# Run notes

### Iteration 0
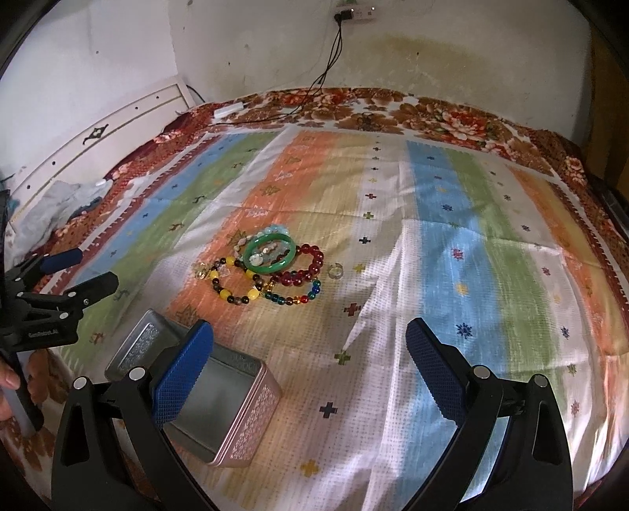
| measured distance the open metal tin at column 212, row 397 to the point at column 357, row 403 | 139 millimetres |
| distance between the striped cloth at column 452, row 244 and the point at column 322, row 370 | 255 millimetres |
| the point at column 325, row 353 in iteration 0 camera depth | 227 millimetres |
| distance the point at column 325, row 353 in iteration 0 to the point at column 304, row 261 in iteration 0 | 132 millimetres |

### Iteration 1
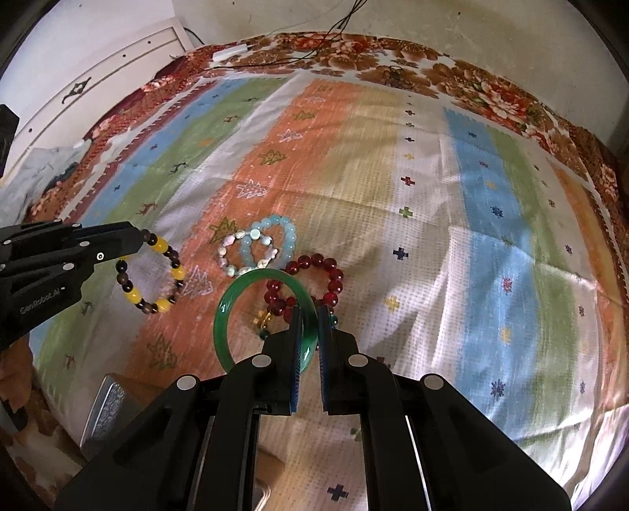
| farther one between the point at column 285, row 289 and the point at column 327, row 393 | the point at column 285, row 289 |
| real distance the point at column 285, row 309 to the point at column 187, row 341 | 100 millimetres |

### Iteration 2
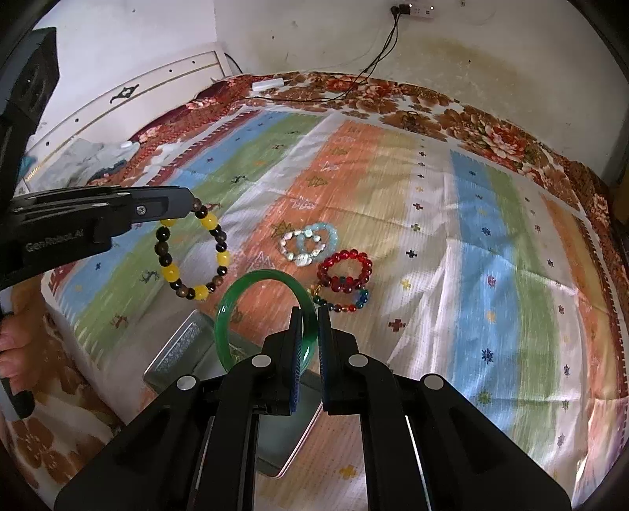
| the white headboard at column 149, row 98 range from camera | 671 millimetres |

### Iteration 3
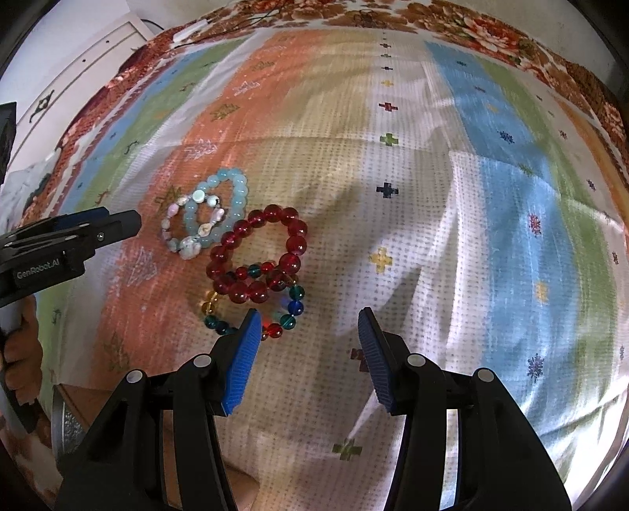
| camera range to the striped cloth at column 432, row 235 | 148 millimetres |
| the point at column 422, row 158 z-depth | 174 millimetres |
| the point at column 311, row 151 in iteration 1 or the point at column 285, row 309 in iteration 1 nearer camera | the point at column 285, row 309 in iteration 1 |
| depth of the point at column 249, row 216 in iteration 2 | 374 millimetres |
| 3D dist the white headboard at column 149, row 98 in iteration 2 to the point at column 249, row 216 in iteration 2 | 888 millimetres |
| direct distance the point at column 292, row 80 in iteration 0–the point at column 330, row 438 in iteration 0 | 1187 millimetres |
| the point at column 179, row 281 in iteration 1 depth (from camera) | 222 millimetres |
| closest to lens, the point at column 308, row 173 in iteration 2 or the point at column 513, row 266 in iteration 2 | the point at column 513, row 266 in iteration 2 |
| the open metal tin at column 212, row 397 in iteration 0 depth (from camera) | 195 millimetres |
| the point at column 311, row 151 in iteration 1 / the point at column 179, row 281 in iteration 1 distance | 247 millimetres |
